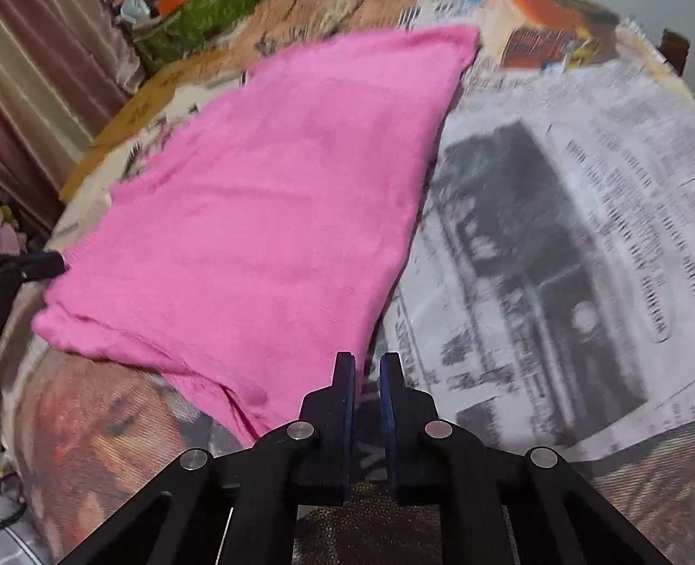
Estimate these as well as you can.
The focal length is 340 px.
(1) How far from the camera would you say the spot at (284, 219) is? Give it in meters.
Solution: 0.171
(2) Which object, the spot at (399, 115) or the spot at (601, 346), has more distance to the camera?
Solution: spot at (399, 115)
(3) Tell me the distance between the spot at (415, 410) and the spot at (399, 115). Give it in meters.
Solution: 0.168
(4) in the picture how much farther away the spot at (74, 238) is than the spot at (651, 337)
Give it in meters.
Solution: 0.216
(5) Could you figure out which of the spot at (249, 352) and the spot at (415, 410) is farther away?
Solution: spot at (249, 352)
